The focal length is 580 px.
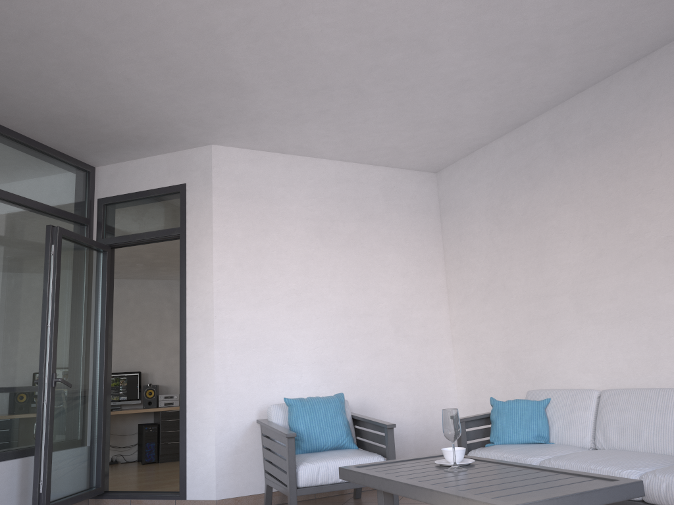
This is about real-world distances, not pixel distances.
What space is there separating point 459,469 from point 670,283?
6.32 feet

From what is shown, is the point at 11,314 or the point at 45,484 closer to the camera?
the point at 45,484

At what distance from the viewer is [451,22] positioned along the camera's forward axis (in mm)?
3363

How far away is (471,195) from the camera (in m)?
5.40

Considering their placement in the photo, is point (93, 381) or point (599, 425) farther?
point (93, 381)

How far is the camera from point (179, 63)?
363cm

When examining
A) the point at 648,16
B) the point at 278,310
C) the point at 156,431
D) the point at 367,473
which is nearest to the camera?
the point at 367,473

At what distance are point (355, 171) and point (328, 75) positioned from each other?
166 centimetres

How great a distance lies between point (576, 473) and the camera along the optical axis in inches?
99.3

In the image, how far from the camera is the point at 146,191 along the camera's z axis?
502cm

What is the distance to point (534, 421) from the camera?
4.06 m

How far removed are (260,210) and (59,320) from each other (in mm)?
1772

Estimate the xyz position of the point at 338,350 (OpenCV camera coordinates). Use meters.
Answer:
(0.01, 0.84, 5.01)

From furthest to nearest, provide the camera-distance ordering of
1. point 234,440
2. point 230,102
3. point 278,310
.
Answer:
point 278,310, point 234,440, point 230,102

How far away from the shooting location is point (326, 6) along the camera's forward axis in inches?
125

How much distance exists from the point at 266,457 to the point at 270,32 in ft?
9.58

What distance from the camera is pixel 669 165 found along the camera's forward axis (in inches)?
145

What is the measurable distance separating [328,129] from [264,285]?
1.39m

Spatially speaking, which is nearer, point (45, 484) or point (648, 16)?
point (648, 16)

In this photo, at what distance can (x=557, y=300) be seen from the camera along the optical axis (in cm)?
444

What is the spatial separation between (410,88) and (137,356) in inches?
256

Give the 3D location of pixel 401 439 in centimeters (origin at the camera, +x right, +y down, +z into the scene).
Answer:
(56, 163, 509)

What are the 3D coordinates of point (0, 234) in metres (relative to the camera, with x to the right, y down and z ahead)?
(-2.44, -0.13, 4.23)
